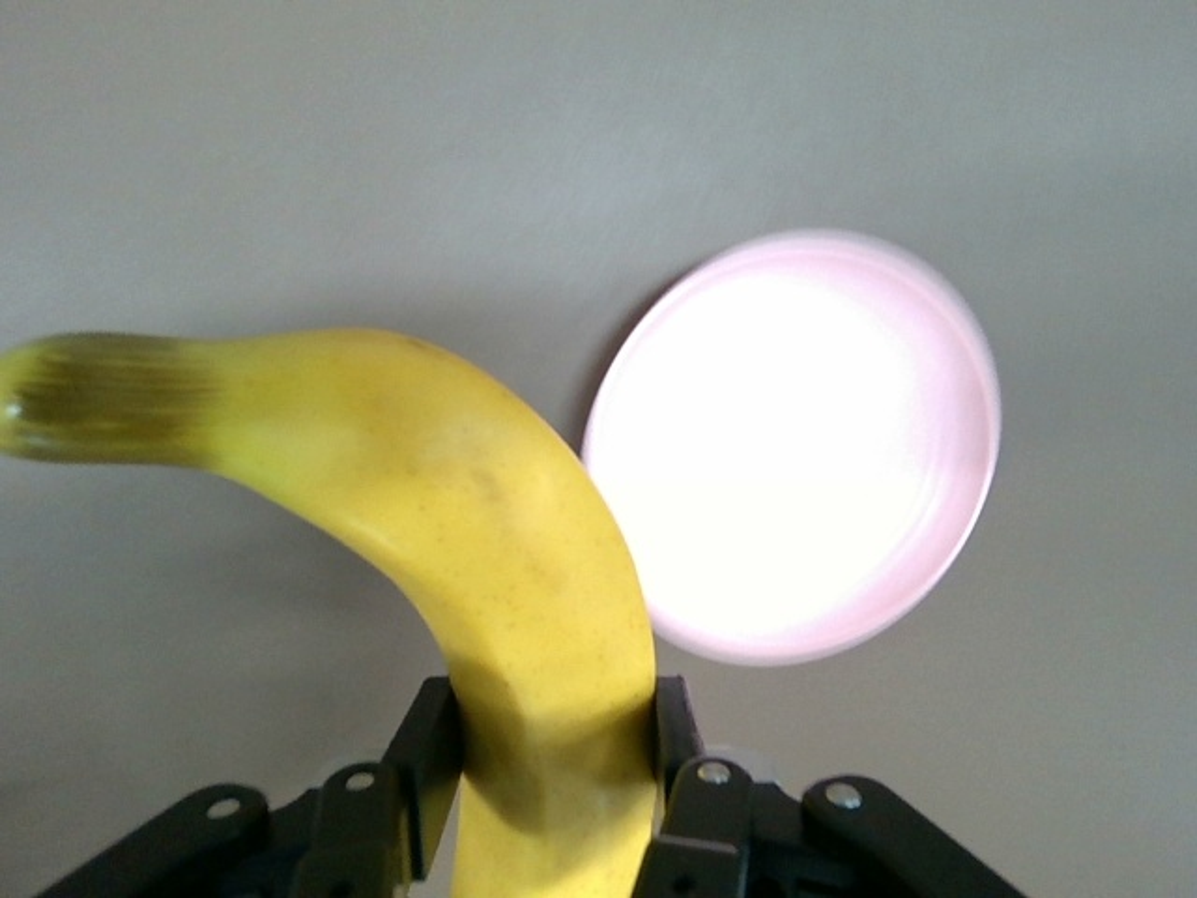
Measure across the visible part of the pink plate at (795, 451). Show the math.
Actual size ≈ 20.0 cm
Edges: (722, 255), (884, 630)
Apparent size = √((884 - 722)² + (630 - 255)²) = 408 px
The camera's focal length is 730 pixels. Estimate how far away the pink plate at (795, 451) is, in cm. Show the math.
Depth = focal length · actual size / apparent size = 730 · 20.0 / 408 = 35.8 cm
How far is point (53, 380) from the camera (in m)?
0.099
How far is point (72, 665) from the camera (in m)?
0.329
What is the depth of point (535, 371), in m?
0.325
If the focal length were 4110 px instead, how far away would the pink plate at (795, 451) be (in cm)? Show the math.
Depth = focal length · actual size / apparent size = 4110 · 20.0 / 408 = 201.5 cm
